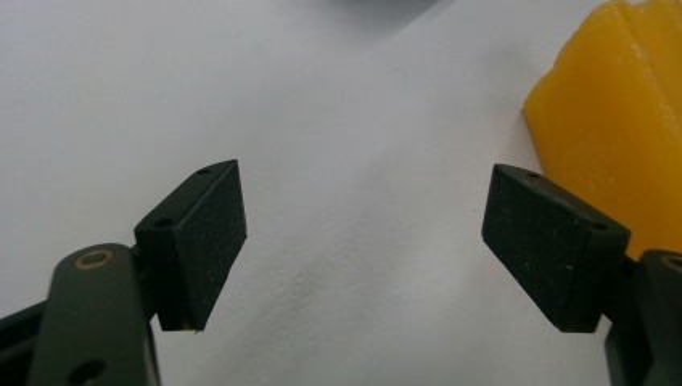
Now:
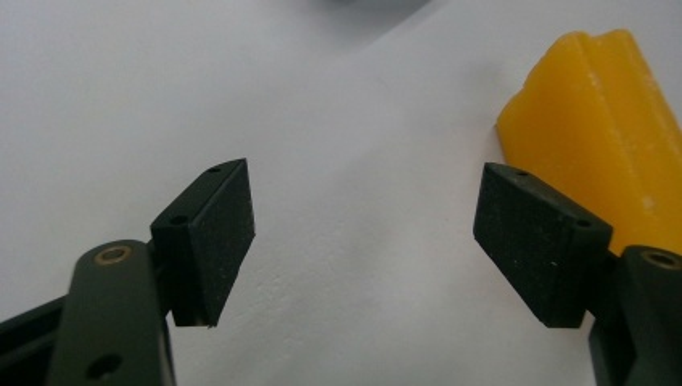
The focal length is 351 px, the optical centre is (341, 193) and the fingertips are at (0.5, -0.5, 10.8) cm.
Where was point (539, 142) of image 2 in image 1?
[574, 124]
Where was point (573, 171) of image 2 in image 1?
[616, 153]
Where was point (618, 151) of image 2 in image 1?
[671, 128]
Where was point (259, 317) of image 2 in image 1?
[283, 318]
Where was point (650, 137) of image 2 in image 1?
out of view
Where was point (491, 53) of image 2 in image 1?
[515, 34]
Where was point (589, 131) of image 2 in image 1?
[634, 107]
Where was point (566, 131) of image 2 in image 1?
[607, 109]
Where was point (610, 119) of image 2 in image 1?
[659, 93]
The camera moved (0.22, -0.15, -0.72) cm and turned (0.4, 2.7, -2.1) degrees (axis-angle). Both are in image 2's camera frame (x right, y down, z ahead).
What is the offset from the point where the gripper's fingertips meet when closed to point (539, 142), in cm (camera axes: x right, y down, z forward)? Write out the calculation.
Match in image 1: (574, 124)
Lens distortion: small
Corrected for the turn = (574, 124) rotated by (-0.4, -2.7, 2.1) degrees = (553, 137)
Parallax in x = 553 - 539 = 14 px
Pixels from centre = 553 - 341 = 212 px
Depth = (focal length * move right - pixels from centre * move ahead) / parallax = (351 * 0.22 - 212 * (-0.72)) / 14 = (77.22 - (-152.64)) / 14 = 229.86 / 14 = 16.4 cm
Right of the camera = (x - centre x) * depth / focal length = (539 - 341) * 16.4 / 351 = 9.3 cm
Down from the camera = (y - centre y) * depth / focal length = (142 - 193) * 16.4 / 351 = -2.4 cm
From the fingertips = (right, down, depth) - fingertips = (9.3, -2.4, 16.4) - (0.5, -0.5, 10.8) = (8.8, -1.9, 5.6) cm
Is that point where the fingertips would close? no
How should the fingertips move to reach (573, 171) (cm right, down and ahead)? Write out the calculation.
Match in image 1: (616, 153)
Lens distortion: small
Corrected for the turn = (616, 153) rotated by (-0.4, -2.7, 2.1) degrees = (591, 166)
Parallax in x = 591 - 573 = 18 px
Pixels from centre = 591 - 341 = 250 px
Depth = (focal length * move right - pixels from centre * move ahead) / parallax = (351 * 0.22 - 250 * (-0.72)) / 18 = (77.22 - (-180)) / 18 = 257.22 / 18 = 14.3 cm
Right of the camera = (x - centre x) * depth / focal length = (573 - 341) * 14.3 / 351 = 9.5 cm
Down from the camera = (y - centre y) * depth / focal length = (171 - 193) * 14.3 / 351 = -0.9 cm
From the fingertips = (right, down, depth) - fingertips = (9.5, -0.9, 14.3) - (0.5, -0.5, 10.8) = (9.0, -0.4, 3.5) cm
Is that point where the fingertips would close? no
